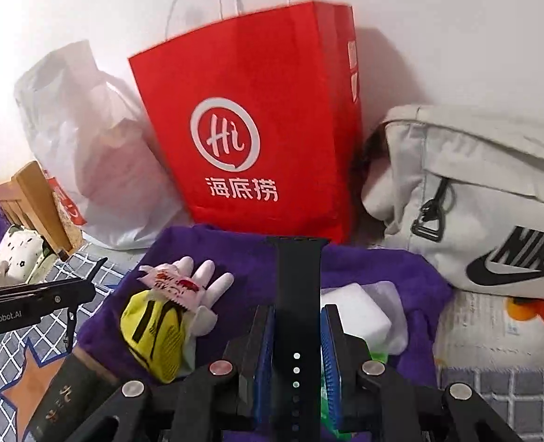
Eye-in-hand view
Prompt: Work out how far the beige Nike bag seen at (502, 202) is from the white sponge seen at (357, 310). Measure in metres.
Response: Looks like 0.161 m.

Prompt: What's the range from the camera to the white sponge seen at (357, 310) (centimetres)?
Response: Roughly 20.4 cm from the viewpoint.

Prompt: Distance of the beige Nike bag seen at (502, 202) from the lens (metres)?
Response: Roughly 0.192 m from the viewpoint.

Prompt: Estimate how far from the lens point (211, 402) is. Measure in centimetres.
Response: Around 6.2 cm.

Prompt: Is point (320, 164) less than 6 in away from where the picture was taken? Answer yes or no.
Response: no

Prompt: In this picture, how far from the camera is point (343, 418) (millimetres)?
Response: 59 mm.

